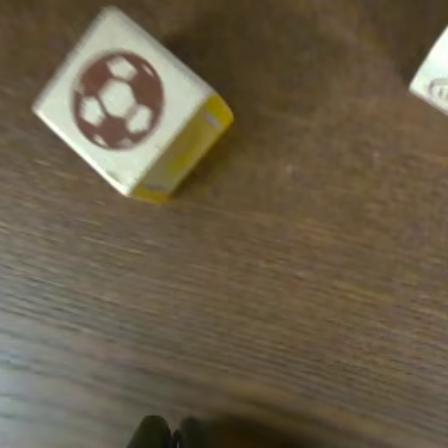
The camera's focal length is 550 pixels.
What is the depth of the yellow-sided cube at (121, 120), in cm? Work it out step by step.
Real span ≈ 3.0 cm
Edges: (88, 160), (174, 57)
Span in the image = √((174 − 88)² + (160 − 57)²) = 134 px
Distance = focal length × real span / span in the image = 550 × 3.0 / 134 = 12.3 cm
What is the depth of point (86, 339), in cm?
16.0
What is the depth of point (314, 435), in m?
0.143
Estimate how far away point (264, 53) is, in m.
0.144
